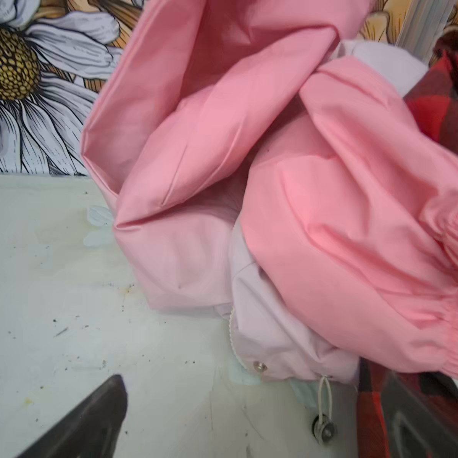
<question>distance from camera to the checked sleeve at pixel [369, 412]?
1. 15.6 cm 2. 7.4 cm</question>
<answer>1.</answer>
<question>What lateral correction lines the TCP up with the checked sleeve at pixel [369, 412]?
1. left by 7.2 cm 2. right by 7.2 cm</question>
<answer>2.</answer>
